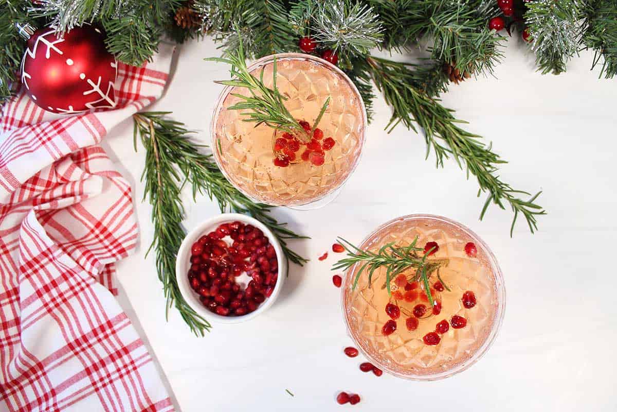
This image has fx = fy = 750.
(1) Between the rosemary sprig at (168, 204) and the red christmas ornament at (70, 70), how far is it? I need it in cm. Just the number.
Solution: 11.8
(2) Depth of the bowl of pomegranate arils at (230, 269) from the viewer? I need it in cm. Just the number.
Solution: 54.3
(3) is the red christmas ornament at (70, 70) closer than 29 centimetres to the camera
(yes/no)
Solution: No
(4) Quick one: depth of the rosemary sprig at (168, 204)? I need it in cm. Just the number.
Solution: 55.1
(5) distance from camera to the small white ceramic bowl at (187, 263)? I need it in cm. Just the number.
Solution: 53.7
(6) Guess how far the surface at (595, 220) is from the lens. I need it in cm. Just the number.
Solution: 54.3
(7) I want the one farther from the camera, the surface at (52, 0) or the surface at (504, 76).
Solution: surface at (504, 76)
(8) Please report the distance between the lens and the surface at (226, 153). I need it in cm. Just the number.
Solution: 49.5
